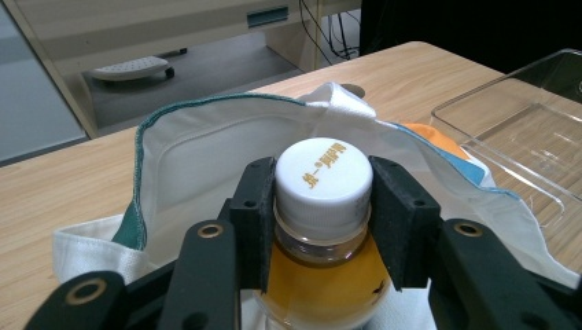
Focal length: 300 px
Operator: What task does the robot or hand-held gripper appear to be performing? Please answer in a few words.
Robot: Moving a bottle into or out of a bag
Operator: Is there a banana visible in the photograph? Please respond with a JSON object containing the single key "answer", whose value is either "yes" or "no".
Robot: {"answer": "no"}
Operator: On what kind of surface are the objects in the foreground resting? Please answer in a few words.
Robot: A light wood-grain tabletop
Operator: Measure the surface at [218, 92] to the bottle @ [323, 227], straight line. [cm] Answer in a sentence.
Robot: They're about 165.9 cm apart.
